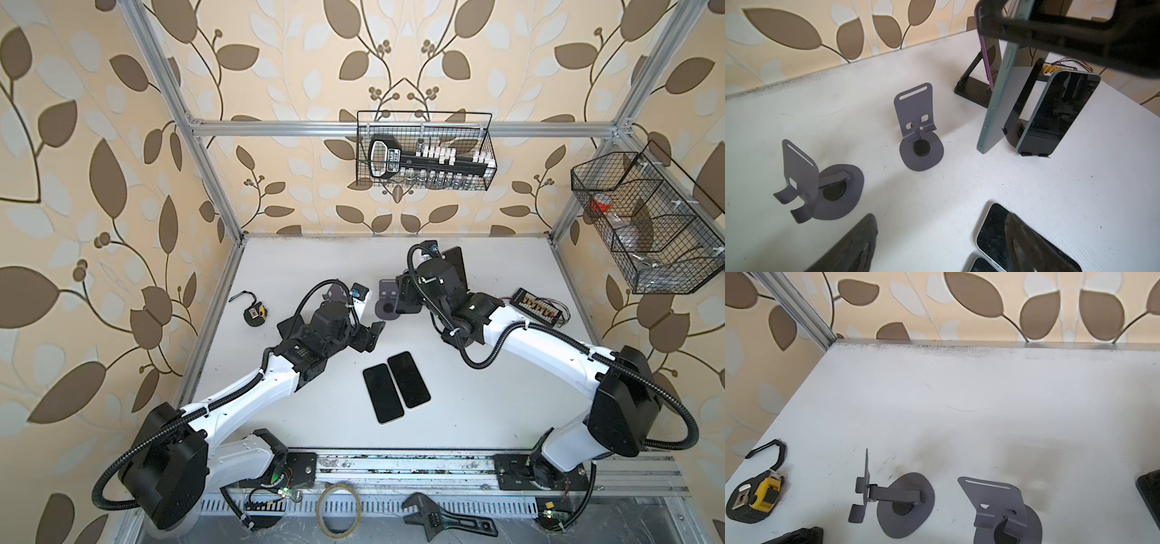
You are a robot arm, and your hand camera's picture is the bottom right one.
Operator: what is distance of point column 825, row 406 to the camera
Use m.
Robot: Approximately 0.577 m.
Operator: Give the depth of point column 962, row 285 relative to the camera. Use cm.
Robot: Somewhere near 47.2 cm.
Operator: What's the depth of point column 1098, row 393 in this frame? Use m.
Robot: Roughly 0.353 m from the viewpoint.
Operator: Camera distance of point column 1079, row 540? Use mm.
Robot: That's 257 mm.
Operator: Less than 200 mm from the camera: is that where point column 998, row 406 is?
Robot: nope
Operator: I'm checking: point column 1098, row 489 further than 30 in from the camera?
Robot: nope
